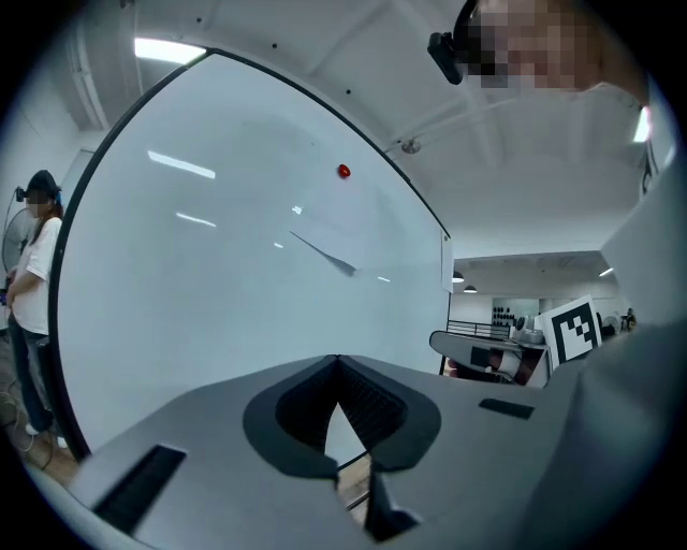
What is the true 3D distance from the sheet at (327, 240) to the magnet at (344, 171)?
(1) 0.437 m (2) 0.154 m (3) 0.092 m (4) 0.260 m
2
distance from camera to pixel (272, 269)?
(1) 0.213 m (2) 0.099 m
1
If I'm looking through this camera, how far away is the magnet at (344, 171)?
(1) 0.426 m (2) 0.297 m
2
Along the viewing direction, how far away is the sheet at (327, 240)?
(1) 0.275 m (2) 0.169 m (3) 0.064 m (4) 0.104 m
1
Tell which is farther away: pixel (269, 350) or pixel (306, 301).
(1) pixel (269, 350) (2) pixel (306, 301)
2
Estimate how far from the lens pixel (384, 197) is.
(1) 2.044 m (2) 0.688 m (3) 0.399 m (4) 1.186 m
3
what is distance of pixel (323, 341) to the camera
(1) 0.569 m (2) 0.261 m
2
